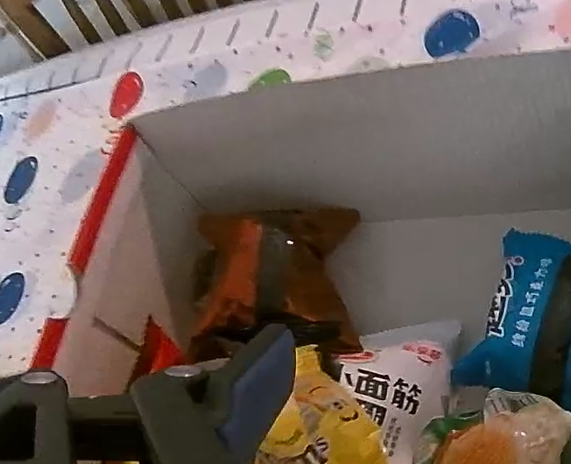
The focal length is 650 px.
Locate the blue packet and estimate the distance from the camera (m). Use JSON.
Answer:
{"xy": [558, 298], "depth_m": 0.243}

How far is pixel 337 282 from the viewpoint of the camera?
345 millimetres

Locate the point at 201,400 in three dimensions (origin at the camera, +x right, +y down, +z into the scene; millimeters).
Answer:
(-13, 25, 95)

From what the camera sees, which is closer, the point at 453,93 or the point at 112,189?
the point at 453,93

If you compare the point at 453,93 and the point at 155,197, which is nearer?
the point at 453,93

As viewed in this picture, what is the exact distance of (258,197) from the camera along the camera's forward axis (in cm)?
35.9

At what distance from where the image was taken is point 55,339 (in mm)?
280

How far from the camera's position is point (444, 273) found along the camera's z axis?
31.7 cm

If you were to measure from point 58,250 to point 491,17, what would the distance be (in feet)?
1.15

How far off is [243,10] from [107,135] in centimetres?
15.5

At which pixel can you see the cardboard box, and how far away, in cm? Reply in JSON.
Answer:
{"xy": [444, 123], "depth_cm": 27.6}

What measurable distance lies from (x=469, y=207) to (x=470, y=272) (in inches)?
1.35

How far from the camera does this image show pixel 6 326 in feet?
1.52

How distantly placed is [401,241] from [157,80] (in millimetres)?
286

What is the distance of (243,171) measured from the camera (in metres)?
0.34

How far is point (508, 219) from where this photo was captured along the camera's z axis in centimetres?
31.4

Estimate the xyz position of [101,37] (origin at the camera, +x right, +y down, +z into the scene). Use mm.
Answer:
(-311, -305, 1008)

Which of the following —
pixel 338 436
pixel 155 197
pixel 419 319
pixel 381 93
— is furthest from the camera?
pixel 155 197

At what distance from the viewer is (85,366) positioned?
292mm
